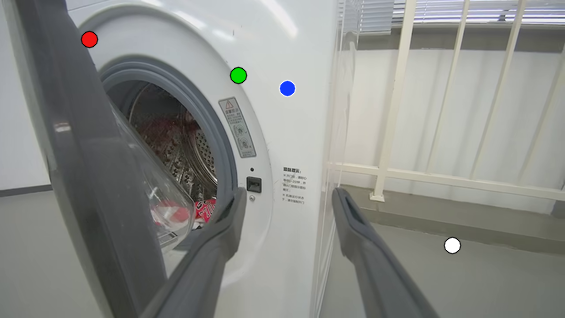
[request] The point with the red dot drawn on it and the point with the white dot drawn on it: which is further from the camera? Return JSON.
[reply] {"estimate": "point with the white dot drawn on it"}
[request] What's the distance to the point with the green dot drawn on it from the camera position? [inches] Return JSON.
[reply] {"estimate_in": 9.7}
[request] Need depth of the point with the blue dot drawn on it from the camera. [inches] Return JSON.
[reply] {"estimate_in": 9.2}
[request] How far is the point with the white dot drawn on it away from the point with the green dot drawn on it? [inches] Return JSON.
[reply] {"estimate_in": 38.0}
